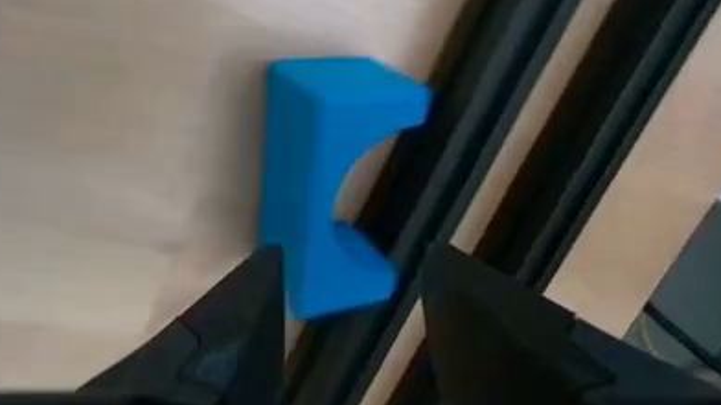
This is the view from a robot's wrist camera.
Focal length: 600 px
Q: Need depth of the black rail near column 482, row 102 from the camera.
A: Roughly 17.9 cm.
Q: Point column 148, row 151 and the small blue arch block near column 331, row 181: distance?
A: My estimate is 4.8 cm.
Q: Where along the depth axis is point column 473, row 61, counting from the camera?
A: About 17.6 cm.
